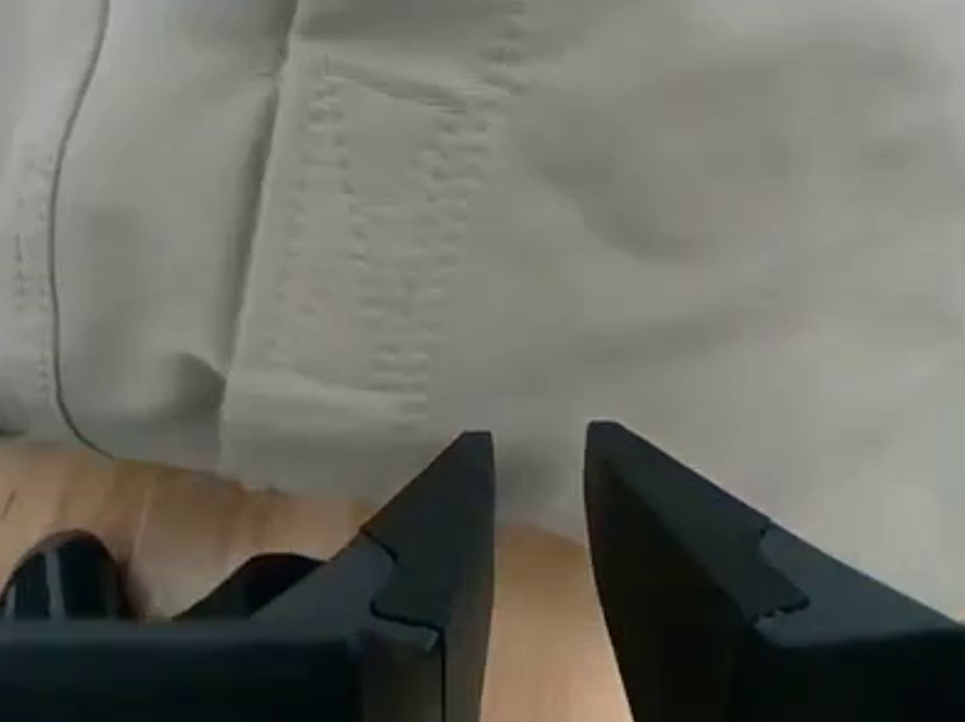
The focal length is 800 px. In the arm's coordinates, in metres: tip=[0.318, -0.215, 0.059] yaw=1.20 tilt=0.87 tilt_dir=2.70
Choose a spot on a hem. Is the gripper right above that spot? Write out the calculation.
Hem: at (347, 406)
Where the gripper would land: (536, 489)
Offset right in the image ≈ -0.028 m
Offset up in the image ≈ 0.009 m
Image right, in the arm's axes = (cos(yaw), sin(yaw)) = (cos(1.20), sin(1.20)) = (0.362, 0.932)
Image up, in the arm's axes = (-sin(yaw), cos(yaw)) = (-0.932, 0.362)
Move = offset right * image right + offset up * image up = -0.028 * (0.362, 0.932) + 0.009 * (-0.932, 0.362) = (-0.019, -0.023) m
Goal = tip + move = (0.318, -0.215) + (-0.019, -0.023) = (0.299, -0.238) m
Distance to move = sqrt((-0.019)^2 + (-0.023)^2) = 0.030 m
Lined up (within 0.02 m)? 0.030 >= 0.02, so no
